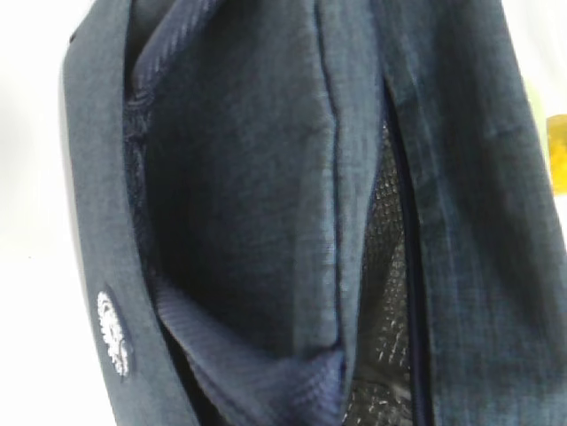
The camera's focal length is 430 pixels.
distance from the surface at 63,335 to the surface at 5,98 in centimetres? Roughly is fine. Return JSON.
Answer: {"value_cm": 14}
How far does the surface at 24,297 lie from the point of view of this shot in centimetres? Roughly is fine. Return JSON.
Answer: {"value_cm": 25}
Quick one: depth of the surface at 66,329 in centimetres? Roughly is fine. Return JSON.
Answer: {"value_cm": 26}
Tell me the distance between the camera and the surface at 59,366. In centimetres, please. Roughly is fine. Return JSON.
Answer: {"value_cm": 26}
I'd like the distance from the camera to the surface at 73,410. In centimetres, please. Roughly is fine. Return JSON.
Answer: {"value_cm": 26}
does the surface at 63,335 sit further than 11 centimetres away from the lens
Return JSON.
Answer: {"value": true}
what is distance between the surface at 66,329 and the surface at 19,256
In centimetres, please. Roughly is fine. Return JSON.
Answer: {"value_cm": 5}
